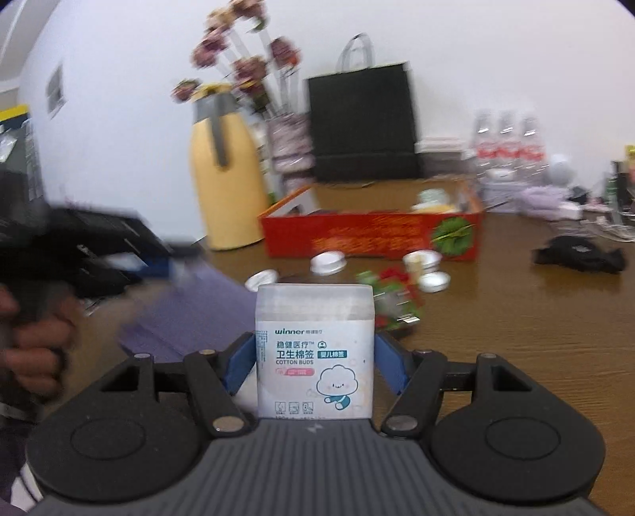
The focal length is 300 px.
Measured from the camera, the spot at (358, 186) sits behind the spot at (123, 287) by 40.4 centimeters.
Measured from the camera, the spot at (124, 52) sits behind the spot at (472, 40) by 35.3 centimeters.
Measured from the camera, the spot at (88, 241) sits behind the spot at (304, 307) by 3.0 centimeters.
The spot at (247, 76) sits 54.1 centimeters from the camera.
The distance from the spot at (124, 52) to the spot at (358, 186) is 123.7 centimeters.
Between the spot at (123, 287) and the spot at (472, 40), the distance is 81.1 centimeters.
In the real scene, the spot at (88, 241) and the spot at (247, 76) are separated by 56.0 centimeters, point to point.
